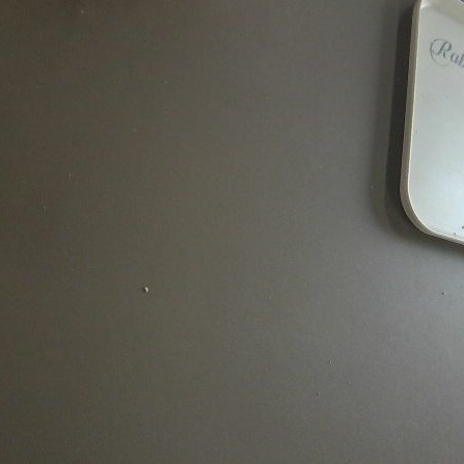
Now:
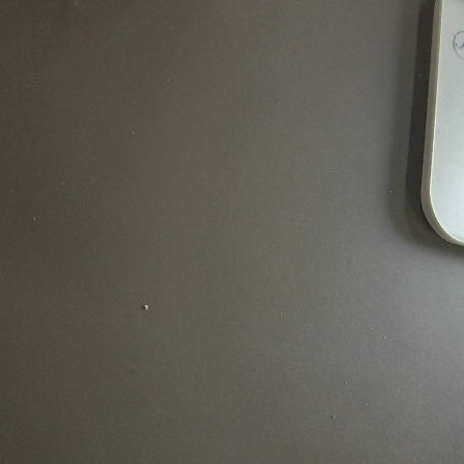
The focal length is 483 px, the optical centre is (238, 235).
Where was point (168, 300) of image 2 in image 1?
[166, 283]
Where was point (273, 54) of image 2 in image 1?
[262, 59]
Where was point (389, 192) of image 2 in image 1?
[370, 187]
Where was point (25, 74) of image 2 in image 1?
[36, 75]
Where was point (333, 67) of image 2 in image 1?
[318, 72]
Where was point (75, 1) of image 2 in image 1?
[81, 9]
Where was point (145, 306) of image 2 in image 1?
[146, 288]
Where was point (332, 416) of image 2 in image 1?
[318, 393]
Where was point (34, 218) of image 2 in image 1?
[44, 207]
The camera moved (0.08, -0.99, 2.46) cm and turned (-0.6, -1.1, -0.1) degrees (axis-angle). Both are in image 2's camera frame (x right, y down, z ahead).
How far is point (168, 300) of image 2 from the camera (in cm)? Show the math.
In image 1: (166, 283)
Lens distortion: small
Corrected for the turn = (166, 283) rotated by (0.6, 1.1, 0.1) degrees = (175, 278)
Parallax in y = 278 − 300 = -22 px
Pixels from centre = 278 − 235 = 43 px
Depth = (focal length × move down − pixels from centre × move ahead) ÷ parallax = (483 × (-0.99) − 43 × 2.46) ÷ (-22) = (-478.17 − 105.78) ÷ (-22) = -583.95 ÷ (-22) = 26.5 cm
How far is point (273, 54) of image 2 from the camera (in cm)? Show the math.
In image 1: (262, 59)
Lens distortion: small
Corrected for the turn = (262, 59) rotated by (0.6, 1.1, 0.1) degrees = (272, 53)
Parallax in x = 272 − 273 = -1 px, too small to triangulate
Depth by eye ≈ 31.4 cm
